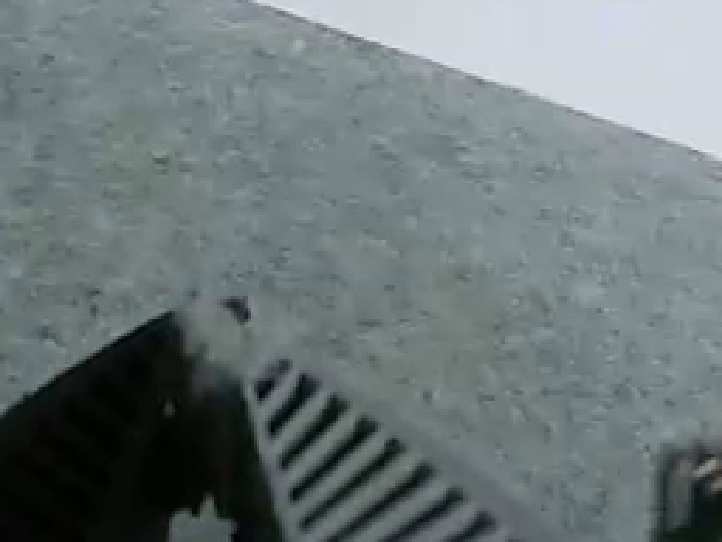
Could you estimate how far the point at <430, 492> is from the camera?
From the viewpoint of this photo, the point at <430, 492> is 0.105 m away.
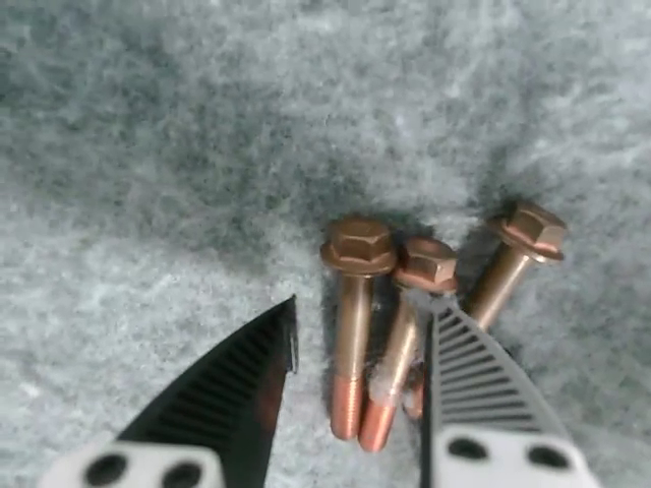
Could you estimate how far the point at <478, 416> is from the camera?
From the viewpoint of this photo, the point at <478, 416> is 0.080 m away.
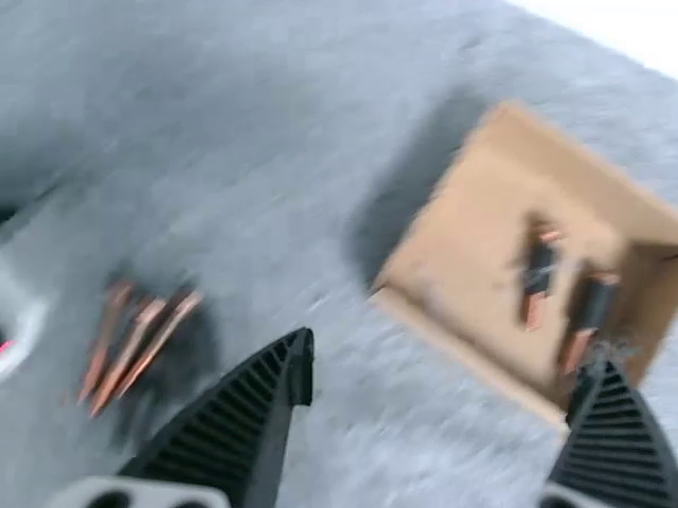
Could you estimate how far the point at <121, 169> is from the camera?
From the viewpoint of this photo, the point at <121, 169> is 0.319 m away.
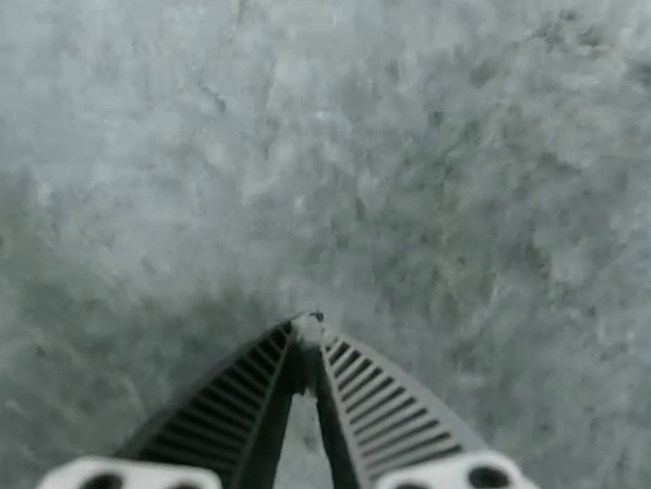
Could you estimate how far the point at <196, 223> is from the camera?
From the viewpoint of this photo, the point at <196, 223> is 0.153 m away.
